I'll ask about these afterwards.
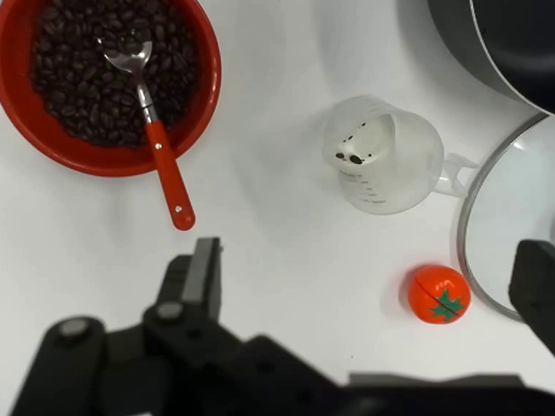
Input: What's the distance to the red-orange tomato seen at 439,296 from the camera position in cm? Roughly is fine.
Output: 52 centimeters
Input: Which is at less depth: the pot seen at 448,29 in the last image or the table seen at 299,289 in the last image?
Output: the pot
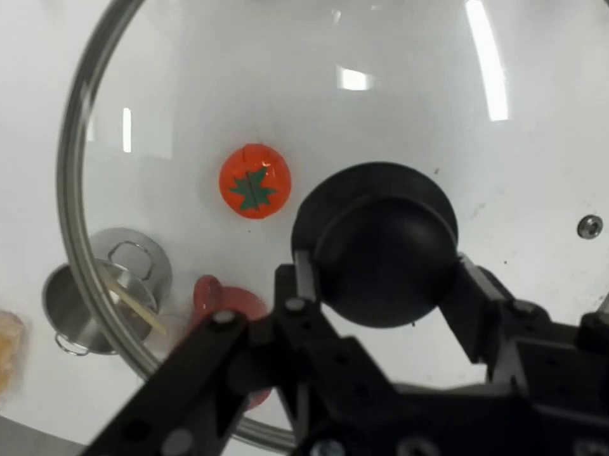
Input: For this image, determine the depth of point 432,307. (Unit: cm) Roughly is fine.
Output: 17 centimeters
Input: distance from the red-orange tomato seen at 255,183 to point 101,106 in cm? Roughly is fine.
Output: 15 centimeters
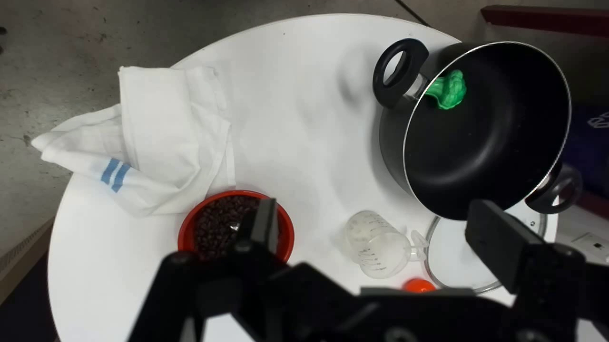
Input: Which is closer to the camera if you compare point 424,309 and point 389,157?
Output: point 424,309
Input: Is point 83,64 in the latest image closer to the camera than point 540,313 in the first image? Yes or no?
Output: no
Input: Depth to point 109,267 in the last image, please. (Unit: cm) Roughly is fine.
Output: 54 centimeters
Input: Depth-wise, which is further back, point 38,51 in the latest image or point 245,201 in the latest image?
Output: point 38,51 in the latest image
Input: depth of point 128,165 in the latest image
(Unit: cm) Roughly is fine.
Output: 50 centimeters
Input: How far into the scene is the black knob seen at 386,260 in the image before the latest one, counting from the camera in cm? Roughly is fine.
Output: 16 centimeters
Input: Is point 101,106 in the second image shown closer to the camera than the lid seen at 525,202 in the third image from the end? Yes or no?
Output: yes
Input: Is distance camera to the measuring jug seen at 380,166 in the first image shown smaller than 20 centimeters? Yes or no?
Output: no
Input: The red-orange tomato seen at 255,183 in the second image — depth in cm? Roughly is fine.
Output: 38 centimeters
